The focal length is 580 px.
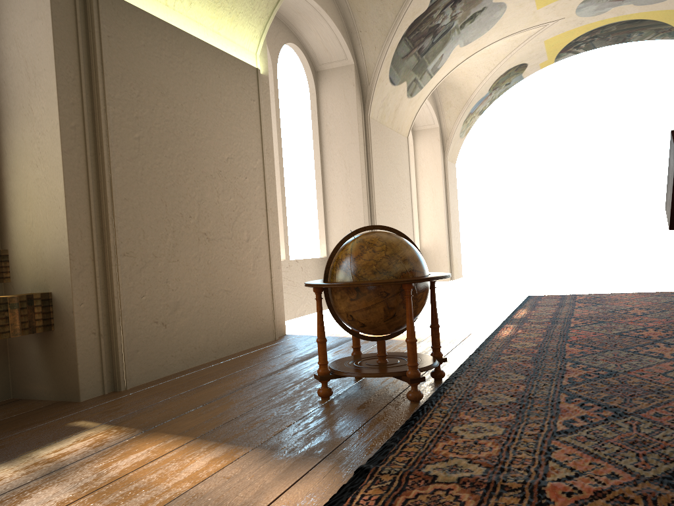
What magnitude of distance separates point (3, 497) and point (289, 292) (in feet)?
26.5

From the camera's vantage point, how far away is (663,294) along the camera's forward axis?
11.1 meters

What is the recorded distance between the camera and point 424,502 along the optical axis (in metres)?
2.74

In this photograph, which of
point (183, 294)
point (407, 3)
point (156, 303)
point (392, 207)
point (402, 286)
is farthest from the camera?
point (392, 207)

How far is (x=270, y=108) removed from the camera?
9009 millimetres

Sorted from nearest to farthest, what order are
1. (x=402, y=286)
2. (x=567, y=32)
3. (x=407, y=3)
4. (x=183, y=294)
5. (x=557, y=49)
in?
1. (x=402, y=286)
2. (x=183, y=294)
3. (x=407, y=3)
4. (x=567, y=32)
5. (x=557, y=49)

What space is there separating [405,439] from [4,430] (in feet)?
10.4

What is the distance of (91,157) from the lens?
18.6 feet

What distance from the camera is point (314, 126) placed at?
42.2 ft

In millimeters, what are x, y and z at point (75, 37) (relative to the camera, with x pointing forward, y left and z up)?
(5568, 2496, 2162)

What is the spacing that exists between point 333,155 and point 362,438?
966 cm

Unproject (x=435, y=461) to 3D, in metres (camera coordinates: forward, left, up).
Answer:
(3.26, -0.55, -1.10)

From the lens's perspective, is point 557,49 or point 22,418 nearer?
point 22,418

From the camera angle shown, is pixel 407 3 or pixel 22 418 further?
pixel 407 3

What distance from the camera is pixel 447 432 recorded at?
374 cm

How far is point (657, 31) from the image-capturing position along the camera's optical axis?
18086 millimetres

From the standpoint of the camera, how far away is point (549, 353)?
6110mm

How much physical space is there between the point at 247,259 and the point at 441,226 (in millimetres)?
12858

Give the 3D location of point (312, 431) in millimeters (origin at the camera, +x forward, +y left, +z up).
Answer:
(4046, 171, -1154)

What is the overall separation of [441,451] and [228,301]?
463cm

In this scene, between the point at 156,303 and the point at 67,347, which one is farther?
the point at 156,303

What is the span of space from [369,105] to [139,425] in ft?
32.4

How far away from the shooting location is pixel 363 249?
480cm
